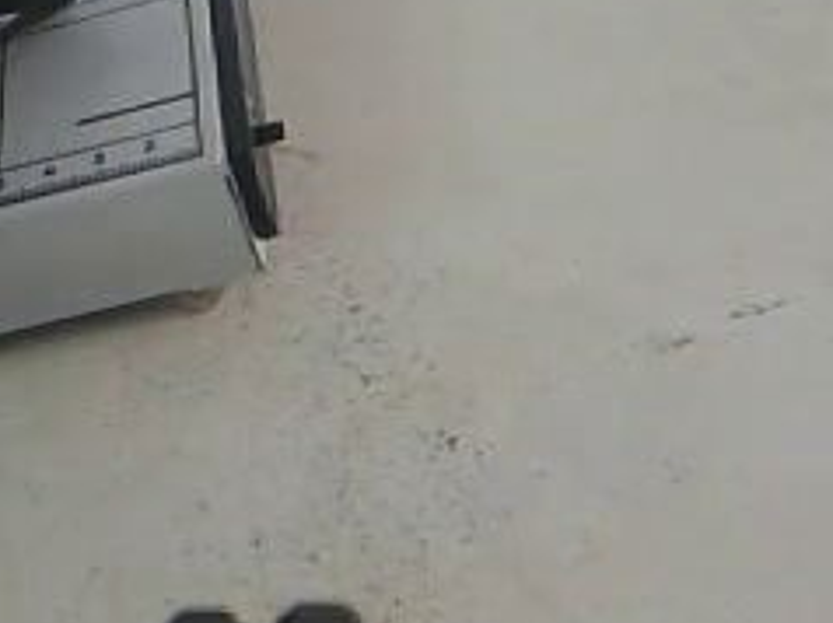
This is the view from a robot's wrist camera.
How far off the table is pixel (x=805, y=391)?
approximately 0 mm
